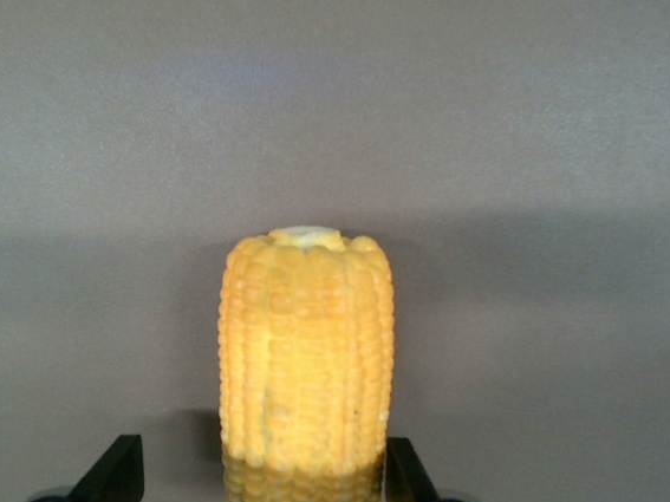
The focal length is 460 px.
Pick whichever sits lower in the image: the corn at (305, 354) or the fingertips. the fingertips
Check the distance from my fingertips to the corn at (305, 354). approx. 66 mm
